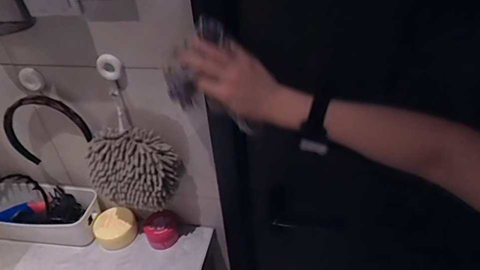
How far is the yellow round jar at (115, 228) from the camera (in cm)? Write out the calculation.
Endpoints: (92, 228), (137, 228)
Actual size ≈ 10.0 cm
Size in the image = 137 - 92 = 45 px
Focal length ≈ 360 px
Distance = focal length * actual size / size in the image = 360 * 10.0 / 45 = 80.0 cm
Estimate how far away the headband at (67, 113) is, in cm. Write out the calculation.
Endpoints: (9, 142), (77, 113)
Actual size ≈ 13.8 cm
Size in the image = sqrt((77 - 9)^2 + (142 - 113)^2) = 74 px
Distance = focal length * actual size / size in the image = 360 * 13.8 / 74 = 67.1 cm
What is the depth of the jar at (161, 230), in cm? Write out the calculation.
Endpoints: (162, 210), (162, 250)
Actual size ≈ 8.6 cm
Size in the image = 250 - 210 = 40 px
Distance = focal length * actual size / size in the image = 360 * 8.6 / 40 = 77.4 cm
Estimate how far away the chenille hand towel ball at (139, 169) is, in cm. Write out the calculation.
Endpoints: (87, 169), (183, 169)
Actual size ≈ 17.6 cm
Size in the image = 183 - 87 = 96 px
Distance = focal length * actual size / size in the image = 360 * 17.6 / 96 = 66.0 cm
